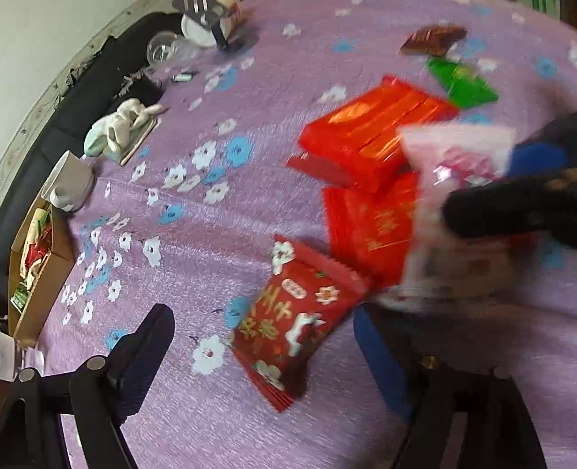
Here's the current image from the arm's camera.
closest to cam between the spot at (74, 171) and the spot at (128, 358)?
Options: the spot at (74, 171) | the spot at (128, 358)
the spot at (128, 358)

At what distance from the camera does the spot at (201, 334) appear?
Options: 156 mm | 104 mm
156 mm

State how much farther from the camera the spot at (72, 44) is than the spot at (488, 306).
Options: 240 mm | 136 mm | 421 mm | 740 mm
740 mm

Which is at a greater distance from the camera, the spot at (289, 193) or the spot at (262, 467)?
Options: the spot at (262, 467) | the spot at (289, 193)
the spot at (289, 193)

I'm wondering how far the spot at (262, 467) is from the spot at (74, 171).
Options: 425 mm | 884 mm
425 mm

